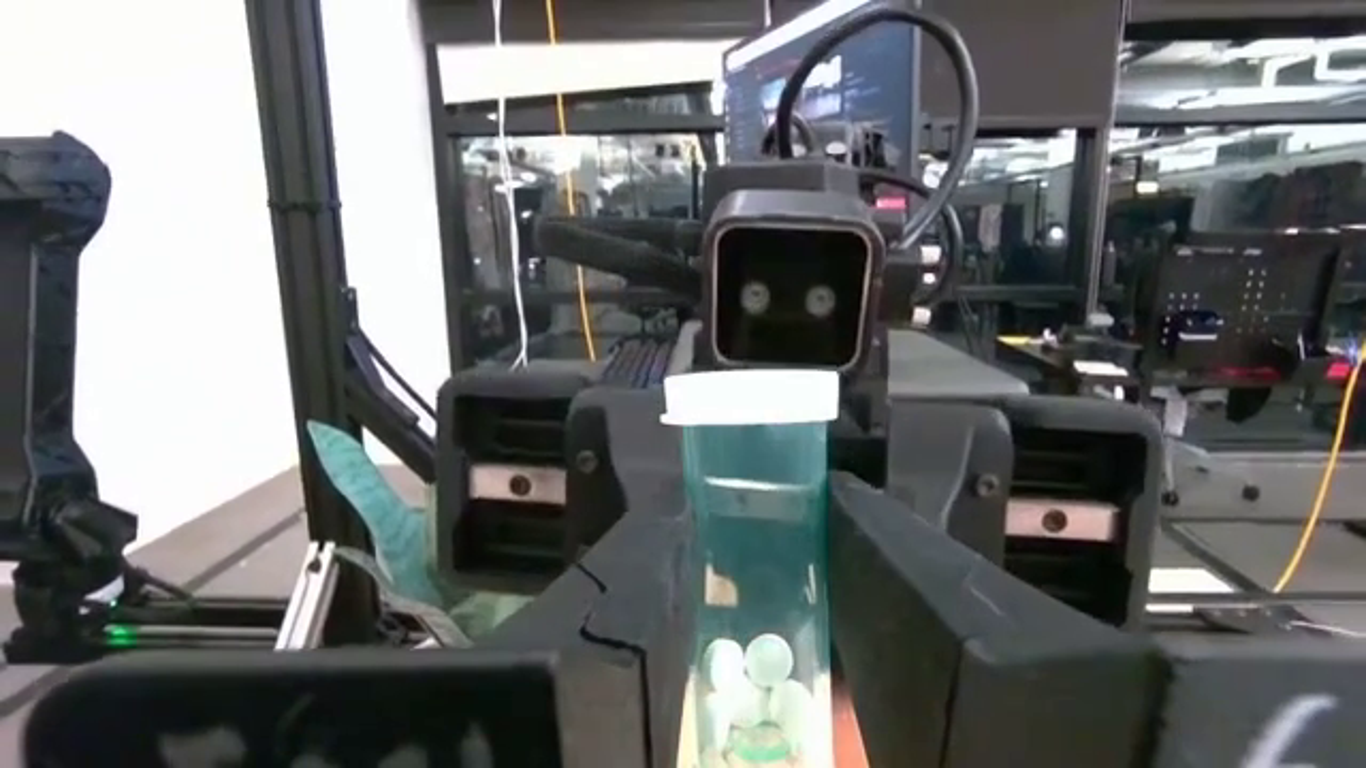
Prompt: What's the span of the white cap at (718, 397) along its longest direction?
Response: Approximately 24 millimetres.

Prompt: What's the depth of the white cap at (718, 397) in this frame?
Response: Approximately 98 millimetres.

